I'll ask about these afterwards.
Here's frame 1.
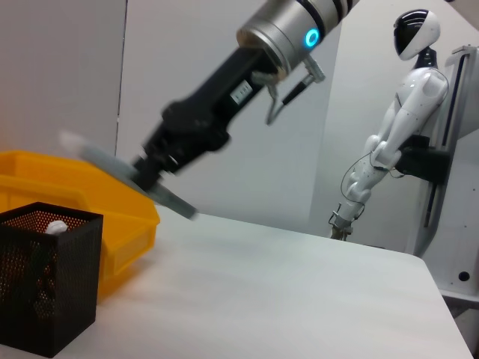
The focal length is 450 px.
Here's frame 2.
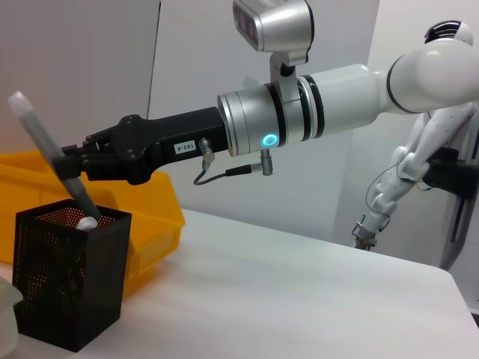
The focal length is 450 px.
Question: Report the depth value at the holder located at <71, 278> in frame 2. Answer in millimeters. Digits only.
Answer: 382

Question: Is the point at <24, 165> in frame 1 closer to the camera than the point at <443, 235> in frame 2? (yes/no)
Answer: Yes

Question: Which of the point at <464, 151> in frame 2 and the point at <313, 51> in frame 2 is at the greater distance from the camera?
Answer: point at <464, 151> in frame 2

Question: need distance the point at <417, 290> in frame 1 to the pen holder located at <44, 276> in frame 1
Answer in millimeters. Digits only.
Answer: 504

